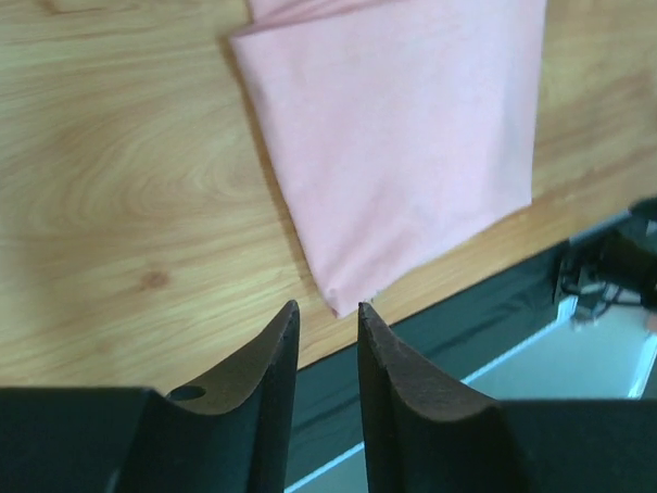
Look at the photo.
Q1. the depth at pixel <540, 488>, in centimeters? Just the number.
A1. 2.9

Q2. In terms of depth, which comes first from the camera: pixel <491, 30> or pixel <523, 350>?
A2. pixel <491, 30>

Q3. distance from pixel <491, 30> to pixel <234, 403>, in centimeters? Just the number.
A3. 31.5

Q4. Looking at this photo, what's the depth of pixel <597, 290>, in centimeters? Just the number.
A4. 53.5

